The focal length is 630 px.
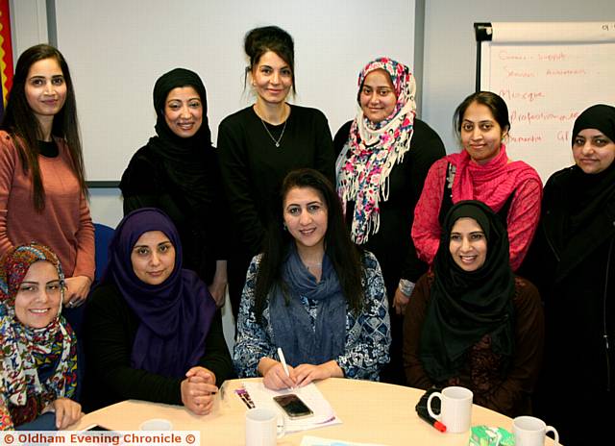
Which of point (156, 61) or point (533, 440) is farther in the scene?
point (156, 61)

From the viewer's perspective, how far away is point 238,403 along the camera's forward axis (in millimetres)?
1725

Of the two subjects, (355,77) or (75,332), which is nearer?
(75,332)

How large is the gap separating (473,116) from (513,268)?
1.98ft

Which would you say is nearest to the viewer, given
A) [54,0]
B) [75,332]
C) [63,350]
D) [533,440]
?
[533,440]

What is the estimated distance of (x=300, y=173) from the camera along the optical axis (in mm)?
2244

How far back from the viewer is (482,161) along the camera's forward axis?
97.0 inches

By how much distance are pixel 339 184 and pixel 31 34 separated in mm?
1905

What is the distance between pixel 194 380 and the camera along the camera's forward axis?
5.71 ft

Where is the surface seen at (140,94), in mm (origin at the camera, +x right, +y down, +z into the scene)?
(-901, -693, 3395)

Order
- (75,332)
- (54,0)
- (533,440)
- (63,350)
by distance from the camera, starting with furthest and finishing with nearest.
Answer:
(54,0) > (75,332) > (63,350) > (533,440)

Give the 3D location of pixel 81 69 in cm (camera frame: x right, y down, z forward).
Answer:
(-121, -82, 337)

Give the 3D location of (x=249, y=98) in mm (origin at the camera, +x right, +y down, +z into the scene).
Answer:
(-315, -675, 3406)

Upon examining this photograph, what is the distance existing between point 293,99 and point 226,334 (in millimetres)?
1405

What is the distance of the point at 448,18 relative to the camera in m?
3.37

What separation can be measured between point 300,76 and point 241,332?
5.49 ft

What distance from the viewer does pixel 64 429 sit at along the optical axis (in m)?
1.65

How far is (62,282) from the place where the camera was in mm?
2016

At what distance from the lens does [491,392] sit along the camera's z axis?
209cm

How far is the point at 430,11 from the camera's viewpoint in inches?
132

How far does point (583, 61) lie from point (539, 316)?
5.50ft

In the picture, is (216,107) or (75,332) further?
(216,107)

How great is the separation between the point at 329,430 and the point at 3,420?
0.86 metres
